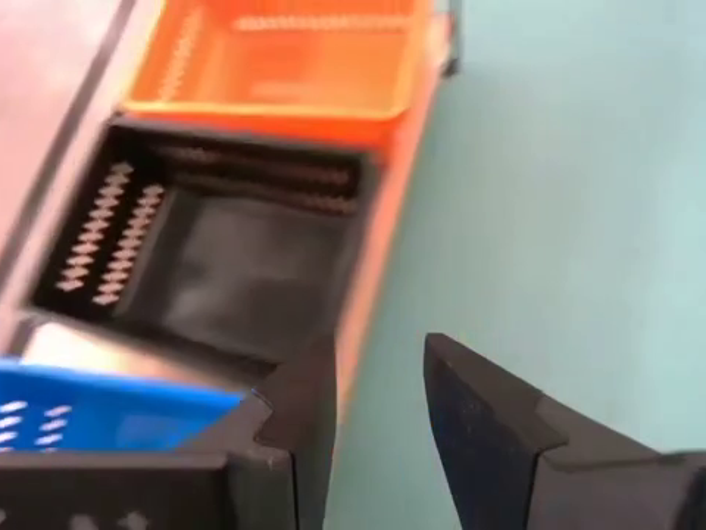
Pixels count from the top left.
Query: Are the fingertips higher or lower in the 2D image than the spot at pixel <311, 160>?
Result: Lower.
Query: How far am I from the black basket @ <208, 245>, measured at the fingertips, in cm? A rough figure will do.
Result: About 20 cm.
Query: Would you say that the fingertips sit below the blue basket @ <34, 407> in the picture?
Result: No.
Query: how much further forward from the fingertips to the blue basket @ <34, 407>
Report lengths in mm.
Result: About 95 mm.
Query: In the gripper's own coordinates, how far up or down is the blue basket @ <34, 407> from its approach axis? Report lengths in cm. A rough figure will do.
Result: 9 cm down.
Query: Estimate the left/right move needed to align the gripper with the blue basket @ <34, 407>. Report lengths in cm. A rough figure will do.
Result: 16 cm to the left.
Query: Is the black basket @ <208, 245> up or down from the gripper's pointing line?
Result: Down.
